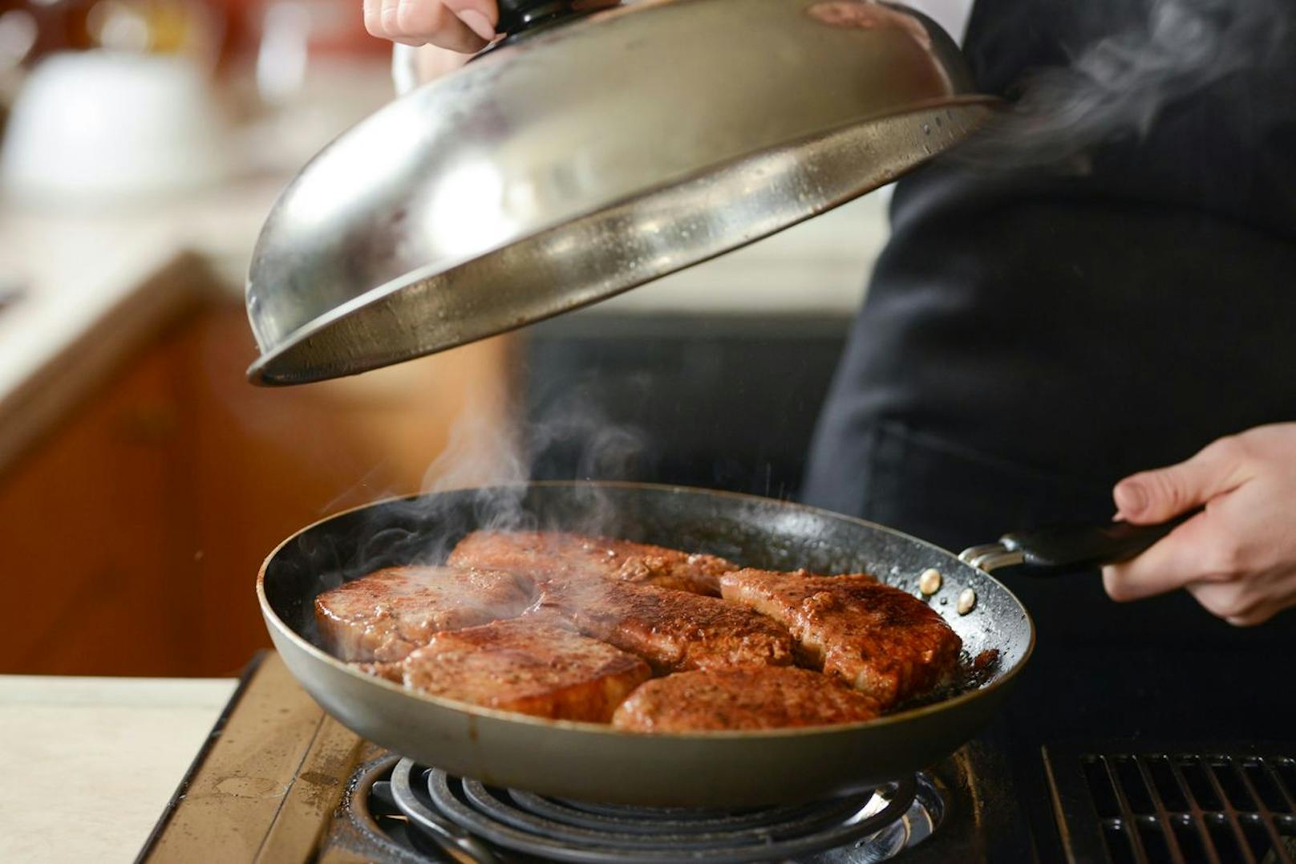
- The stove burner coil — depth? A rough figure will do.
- The depth is 0.75 m.
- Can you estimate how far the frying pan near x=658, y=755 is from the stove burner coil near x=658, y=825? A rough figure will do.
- Somewhere around 0.06 m.
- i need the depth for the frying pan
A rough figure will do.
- Estimated at 0.70 m.
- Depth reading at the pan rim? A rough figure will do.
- I'd say 0.73 m.
